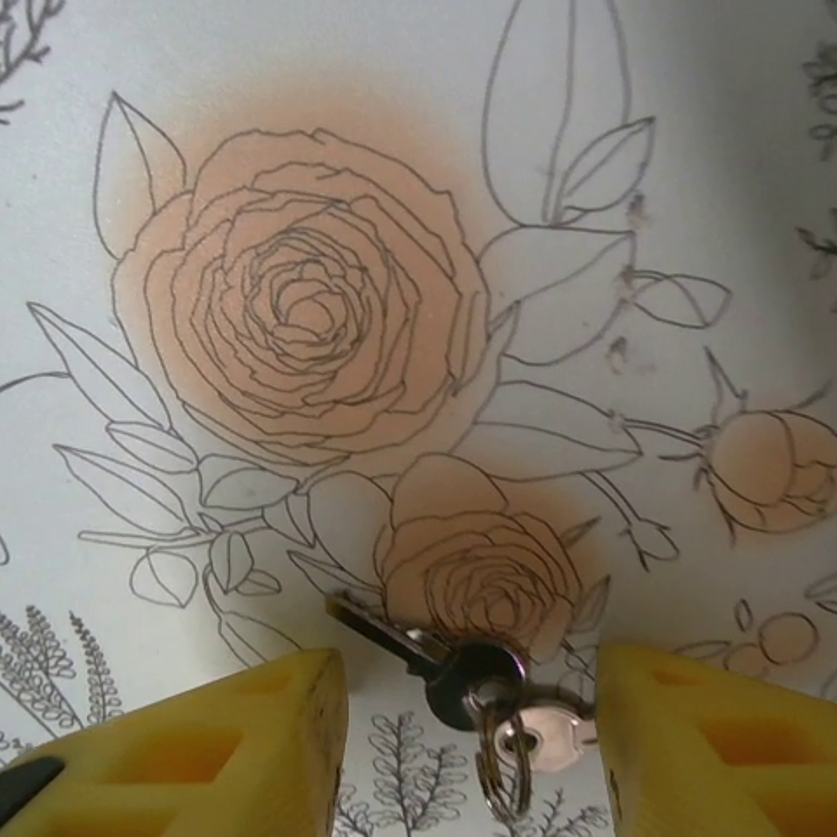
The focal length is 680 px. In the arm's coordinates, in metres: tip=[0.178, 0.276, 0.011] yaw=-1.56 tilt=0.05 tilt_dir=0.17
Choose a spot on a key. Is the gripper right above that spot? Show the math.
Key: pixel (450, 670)
Going straight down, the gripper lands at: (470, 677)
Gap right in the picture ≈ -0.003 m
Gap up in the picture ≈ 0.001 m
Picture right, in the arm's axes = (cos(yaw), sin(yaw)) = (cos(-1.56), sin(-1.56)) = (0.011, -1.000)
Picture up, in the arm's axes = (-sin(yaw), cos(yaw)) = (1.000, 0.011)
Move = gap right × picture right + gap up × picture up = -0.003 × (0.011, -1.000) + 0.001 × (1.000, 0.011) = (0.001, 0.003) m
Target = tip + move = (0.178, 0.276) + (0.001, 0.003) = (0.179, 0.279) m
Distance to move = √(0.001² + 0.003²) = 0.003 m
Lined up (within 0.02 m)? 0.003 < 0.02, so yes
